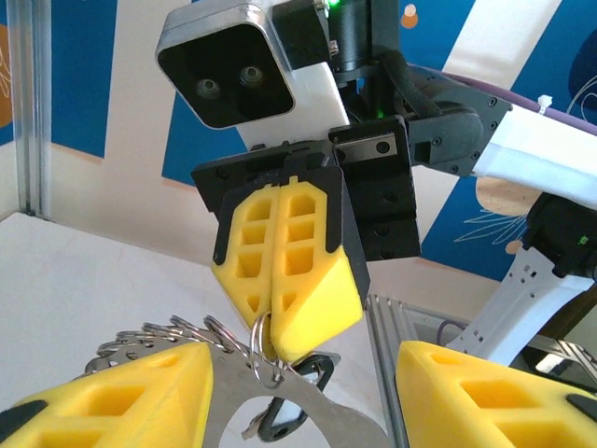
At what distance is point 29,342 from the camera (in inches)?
18.92

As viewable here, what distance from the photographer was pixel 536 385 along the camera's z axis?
6.7 cm

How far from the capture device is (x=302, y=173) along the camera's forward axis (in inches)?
5.86

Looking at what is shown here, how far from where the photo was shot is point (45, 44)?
597mm

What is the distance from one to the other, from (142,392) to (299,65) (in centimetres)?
11.9

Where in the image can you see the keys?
(294, 406)

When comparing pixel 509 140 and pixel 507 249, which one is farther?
pixel 507 249

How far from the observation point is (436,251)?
0.77m

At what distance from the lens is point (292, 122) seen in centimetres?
17.3

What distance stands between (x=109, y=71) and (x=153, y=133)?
0.394ft

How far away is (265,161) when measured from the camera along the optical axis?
169 millimetres

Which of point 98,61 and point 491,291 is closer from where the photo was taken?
point 98,61

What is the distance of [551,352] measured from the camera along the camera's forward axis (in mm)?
850

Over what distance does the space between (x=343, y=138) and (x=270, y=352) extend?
0.10 m

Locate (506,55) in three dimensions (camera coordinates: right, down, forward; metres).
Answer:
(0.340, -0.274, 0.594)

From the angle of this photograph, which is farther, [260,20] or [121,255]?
[121,255]

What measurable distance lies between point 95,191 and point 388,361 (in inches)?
25.72

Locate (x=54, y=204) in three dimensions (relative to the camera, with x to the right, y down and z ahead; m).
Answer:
(-0.501, -0.038, 0.745)
